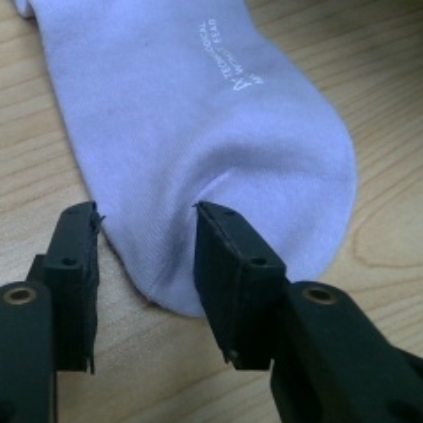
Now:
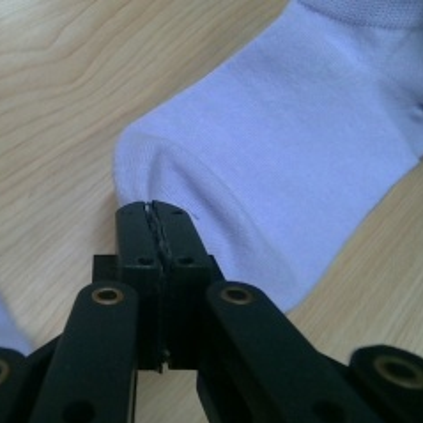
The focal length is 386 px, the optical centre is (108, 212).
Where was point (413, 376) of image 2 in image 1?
on the gripper
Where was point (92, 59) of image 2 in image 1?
out of view
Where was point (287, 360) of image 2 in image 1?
on the gripper
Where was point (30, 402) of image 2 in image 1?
on the gripper
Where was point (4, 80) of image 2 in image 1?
out of view
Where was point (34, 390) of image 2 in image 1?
on the gripper
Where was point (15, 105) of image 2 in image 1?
out of view
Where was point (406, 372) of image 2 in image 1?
on the gripper
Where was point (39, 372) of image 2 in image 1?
on the gripper
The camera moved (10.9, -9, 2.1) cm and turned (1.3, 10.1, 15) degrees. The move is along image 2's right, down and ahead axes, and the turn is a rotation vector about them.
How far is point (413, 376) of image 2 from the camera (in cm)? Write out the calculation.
Match in image 1: it moves with the camera, so can't triangulate
Depth by eye: about 5.4 cm
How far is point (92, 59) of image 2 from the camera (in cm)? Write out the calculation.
Match in image 1: out of view, so can't triangulate
Depth by eye: about 18.9 cm
